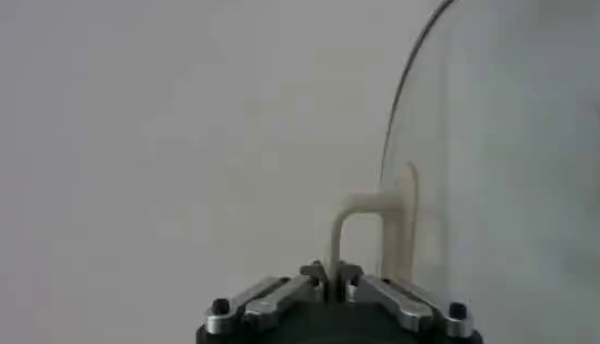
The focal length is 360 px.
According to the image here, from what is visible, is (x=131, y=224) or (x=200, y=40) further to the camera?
(x=131, y=224)

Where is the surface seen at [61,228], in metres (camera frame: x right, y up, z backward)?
(-0.373, -0.089, -0.571)

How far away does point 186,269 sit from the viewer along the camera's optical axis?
22.10 inches

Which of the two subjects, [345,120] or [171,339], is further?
[171,339]

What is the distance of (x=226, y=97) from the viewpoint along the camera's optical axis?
0.511m

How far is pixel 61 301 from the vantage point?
0.593m

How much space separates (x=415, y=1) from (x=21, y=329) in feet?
2.612

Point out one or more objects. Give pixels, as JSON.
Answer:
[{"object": "white bar handle", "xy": [399, 232]}]

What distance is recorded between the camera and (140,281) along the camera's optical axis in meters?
0.573

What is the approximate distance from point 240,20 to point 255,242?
0.316 metres

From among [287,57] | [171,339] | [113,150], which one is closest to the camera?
[287,57]

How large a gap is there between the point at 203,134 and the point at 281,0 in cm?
21.2

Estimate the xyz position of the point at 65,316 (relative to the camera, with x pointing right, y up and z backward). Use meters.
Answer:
(-0.386, -0.238, -0.597)

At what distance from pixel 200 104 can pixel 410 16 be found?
0.308 metres

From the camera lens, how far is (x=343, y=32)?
48.1cm

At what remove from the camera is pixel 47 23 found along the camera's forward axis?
0.509m

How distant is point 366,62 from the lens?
485 millimetres

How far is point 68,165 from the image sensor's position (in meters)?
0.550
